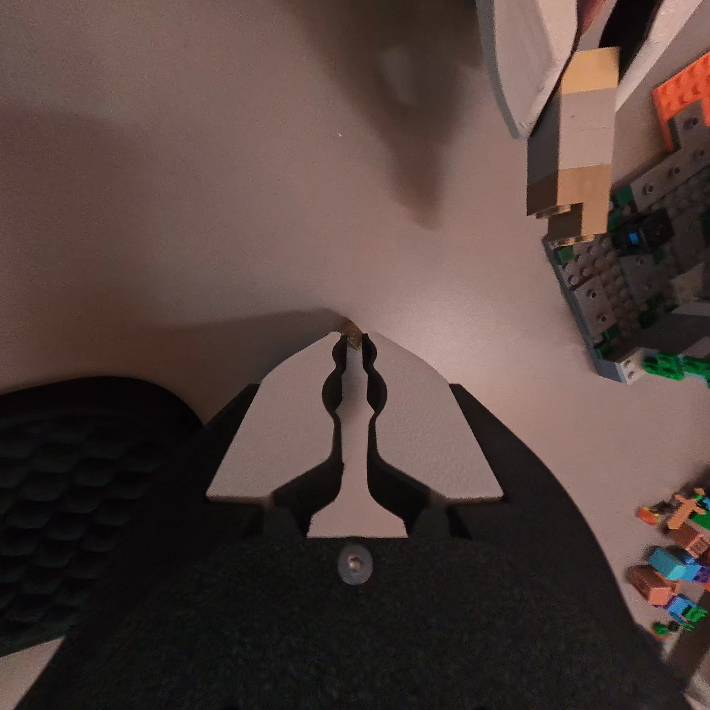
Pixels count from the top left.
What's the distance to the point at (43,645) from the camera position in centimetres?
17.2cm
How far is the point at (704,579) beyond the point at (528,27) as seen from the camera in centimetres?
15.5cm
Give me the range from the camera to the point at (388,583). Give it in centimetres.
4.7cm
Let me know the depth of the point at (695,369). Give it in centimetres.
14.5cm
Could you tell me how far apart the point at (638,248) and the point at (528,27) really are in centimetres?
13.2cm
